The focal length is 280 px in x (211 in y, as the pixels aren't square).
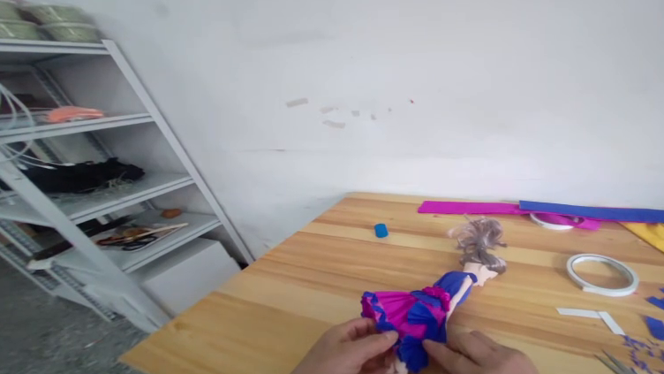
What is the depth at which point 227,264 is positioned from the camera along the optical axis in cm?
140.1

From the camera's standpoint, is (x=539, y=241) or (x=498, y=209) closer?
(x=539, y=241)

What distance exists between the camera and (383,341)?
0.294m

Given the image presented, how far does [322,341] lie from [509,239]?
1.320 feet

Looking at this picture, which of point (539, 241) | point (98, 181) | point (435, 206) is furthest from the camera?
point (98, 181)

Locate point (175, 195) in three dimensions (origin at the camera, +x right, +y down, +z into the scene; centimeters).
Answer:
(-69.6, 4.4, 159.2)

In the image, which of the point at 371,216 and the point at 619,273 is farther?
the point at 371,216

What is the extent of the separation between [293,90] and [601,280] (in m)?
0.845

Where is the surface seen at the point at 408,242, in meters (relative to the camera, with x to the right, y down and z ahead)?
(0.159, 0.155, 0.569)

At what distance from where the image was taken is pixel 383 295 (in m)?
0.369

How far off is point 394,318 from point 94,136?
1.568 metres

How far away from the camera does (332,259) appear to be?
1.916 feet

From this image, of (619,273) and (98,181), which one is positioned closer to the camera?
(619,273)

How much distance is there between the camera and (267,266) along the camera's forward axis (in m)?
0.614

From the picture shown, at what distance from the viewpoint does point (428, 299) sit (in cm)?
34.8

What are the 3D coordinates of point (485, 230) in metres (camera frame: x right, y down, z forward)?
(0.247, 0.097, 0.410)

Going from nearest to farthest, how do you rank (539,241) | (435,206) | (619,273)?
(619,273) < (539,241) < (435,206)

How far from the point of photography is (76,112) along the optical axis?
106.5 centimetres

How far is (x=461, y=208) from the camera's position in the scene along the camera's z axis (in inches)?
24.90

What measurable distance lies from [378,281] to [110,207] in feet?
3.080

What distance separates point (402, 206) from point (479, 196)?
20.3 centimetres

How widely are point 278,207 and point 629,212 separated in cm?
109.7

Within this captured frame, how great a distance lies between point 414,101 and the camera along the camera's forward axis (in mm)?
611
